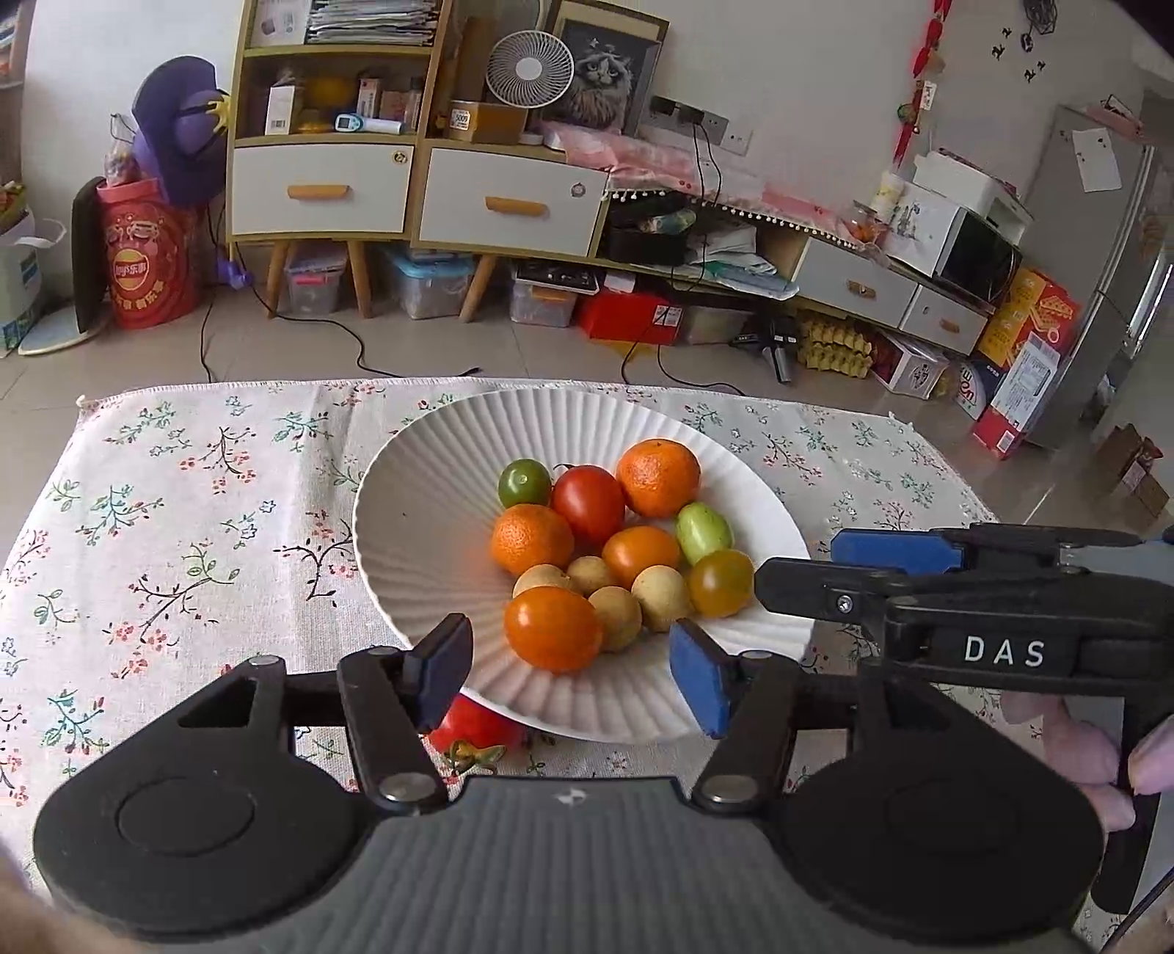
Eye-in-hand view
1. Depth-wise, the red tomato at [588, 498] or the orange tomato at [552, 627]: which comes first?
orange tomato
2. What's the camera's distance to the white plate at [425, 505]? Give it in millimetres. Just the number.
243
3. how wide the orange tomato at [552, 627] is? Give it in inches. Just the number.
1.3
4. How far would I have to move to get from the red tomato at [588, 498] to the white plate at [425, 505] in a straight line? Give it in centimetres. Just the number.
7.5
